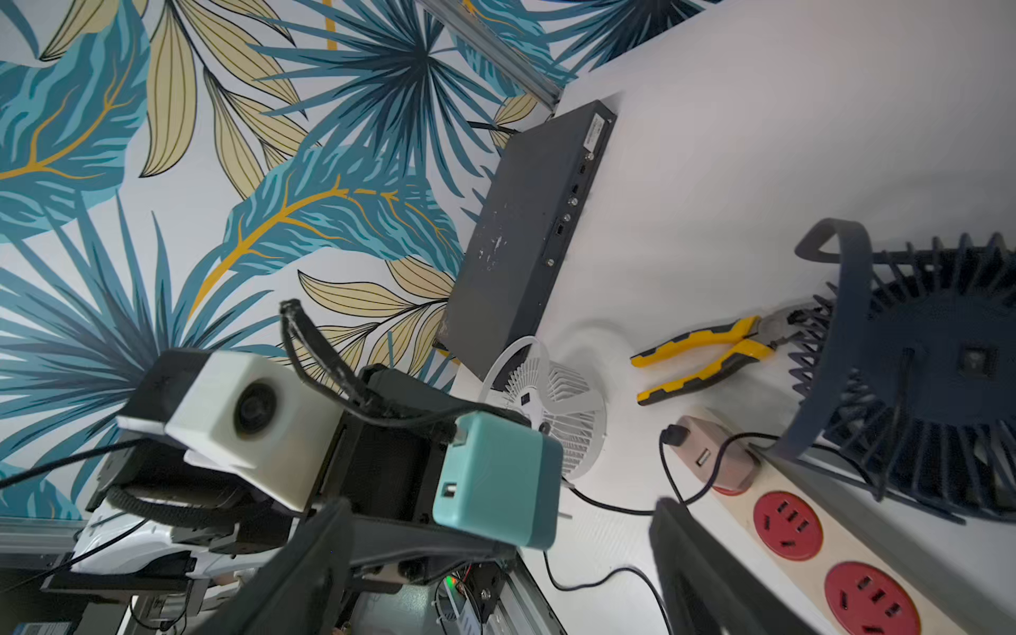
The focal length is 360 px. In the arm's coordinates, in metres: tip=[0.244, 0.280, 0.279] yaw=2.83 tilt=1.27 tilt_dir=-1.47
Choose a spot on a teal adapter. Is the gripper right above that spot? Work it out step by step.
Teal adapter: at (499, 486)
Where the gripper would land: (816, 553)
Error right in the picture ~ -0.031 m
Error up in the picture ~ 0.013 m
Picture right, in the arm's axes = (cos(yaw), sin(yaw)) = (cos(2.83), sin(2.83)) = (-0.952, 0.307)
Picture up, in the arm's axes = (-sin(yaw), cos(yaw)) = (-0.307, -0.952)
Move = error right * picture right + error up * picture up = -0.031 * (-0.952, 0.307) + 0.013 * (-0.307, -0.952) = (0.026, -0.022) m
Goal = tip + move = (0.244, 0.280) + (0.026, -0.022) = (0.270, 0.258) m
Distance to move = sqrt(0.026**2 + (-0.022)**2) = 0.034 m
Lined up (within 0.02 m)? 0.034 >= 0.02, so no
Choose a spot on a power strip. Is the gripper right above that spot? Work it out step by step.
Power strip: at (865, 598)
Where the gripper would land: (816, 553)
Error right in the picture ~ 0.014 m
Error up in the picture ~ -0.020 m
Picture right, in the arm's axes = (cos(yaw), sin(yaw)) = (cos(2.83), sin(2.83)) = (-0.952, 0.307)
Picture up, in the arm's axes = (-sin(yaw), cos(yaw)) = (-0.307, -0.952)
Move = error right * picture right + error up * picture up = 0.014 * (-0.952, 0.307) + (-0.020) * (-0.307, -0.952) = (-0.007, 0.023) m
Goal = tip + move = (0.244, 0.280) + (-0.007, 0.023) = (0.237, 0.303) m
Distance to move = sqrt((-0.007)**2 + 0.023**2) = 0.024 m
Lined up (within 0.02 m)? 0.024 >= 0.02, so no
